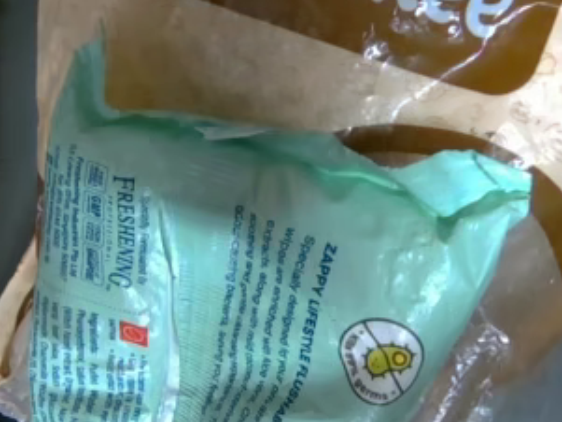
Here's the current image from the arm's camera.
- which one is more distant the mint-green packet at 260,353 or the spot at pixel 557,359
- The spot at pixel 557,359
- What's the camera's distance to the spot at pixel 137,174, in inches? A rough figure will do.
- 4 inches
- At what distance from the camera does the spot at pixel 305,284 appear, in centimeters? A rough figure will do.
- 9 centimeters
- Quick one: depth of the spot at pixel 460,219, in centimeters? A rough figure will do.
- 8 centimeters
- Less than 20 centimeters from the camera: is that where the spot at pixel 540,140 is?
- Yep
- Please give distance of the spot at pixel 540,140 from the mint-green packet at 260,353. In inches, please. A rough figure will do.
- 2 inches
